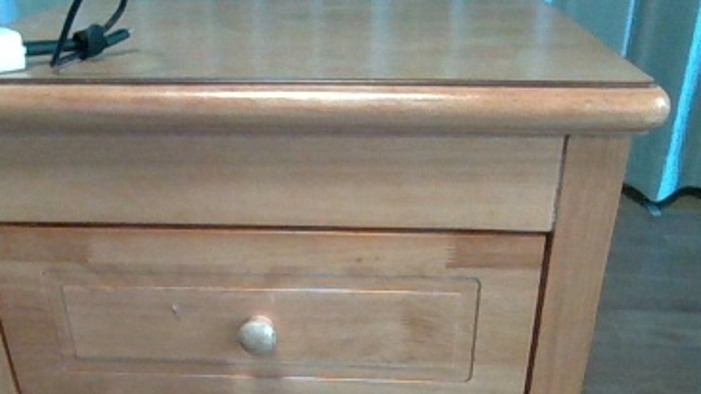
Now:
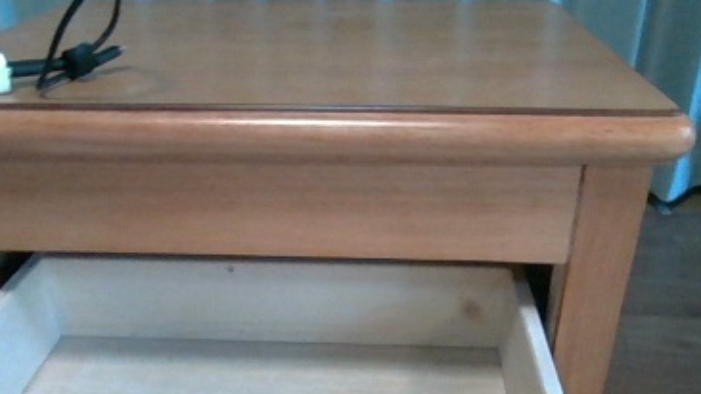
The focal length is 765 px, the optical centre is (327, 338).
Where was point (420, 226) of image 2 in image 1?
[413, 196]
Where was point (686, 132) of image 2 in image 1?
[661, 104]
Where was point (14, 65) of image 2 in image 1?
[29, 45]
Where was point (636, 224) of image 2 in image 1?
[616, 194]
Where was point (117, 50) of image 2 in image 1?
[126, 33]
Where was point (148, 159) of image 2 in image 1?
[156, 132]
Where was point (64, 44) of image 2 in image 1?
[75, 27]
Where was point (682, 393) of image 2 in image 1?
[671, 382]
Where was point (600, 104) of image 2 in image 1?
[581, 78]
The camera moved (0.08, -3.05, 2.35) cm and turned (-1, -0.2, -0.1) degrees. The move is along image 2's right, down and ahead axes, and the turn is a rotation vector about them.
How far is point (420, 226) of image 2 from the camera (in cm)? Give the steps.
In image 1: (413, 196)
Lens distortion: small
With the camera's turn undone = (413, 196) rotated by (1, 0.2, 0.1) degrees = (416, 182)
Parallax in y = 182 − 226 = -44 px
Pixels from centre = 182 − 338 = -156 px
Depth = (focal length × move down − pixels from centre × move ahead) ÷ parallax = (765 × (-3.05) − (-156) × 2.35) ÷ (-44) = (-2333.25 − (-366.6)) ÷ (-44) = -1966.65 ÷ (-44) = 44.7 cm
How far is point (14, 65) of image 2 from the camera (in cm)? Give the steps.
In image 1: (29, 45)
Lens distortion: small
With the camera's turn undone = (29, 45) rotated by (1, 0.2, 0.1) degrees = (31, 29)
Parallax in y = 29 − 65 = -36 px
Pixels from centre = 29 − 338 = -309 px
Depth = (focal length × move down − pixels from centre × move ahead) ÷ parallax = (765 × (-3.05) − (-309) × 2.35) ÷ (-36) = (-2333.25 − (-726.15)) ÷ (-36) = -1607.1 ÷ (-36) = 44.6 cm
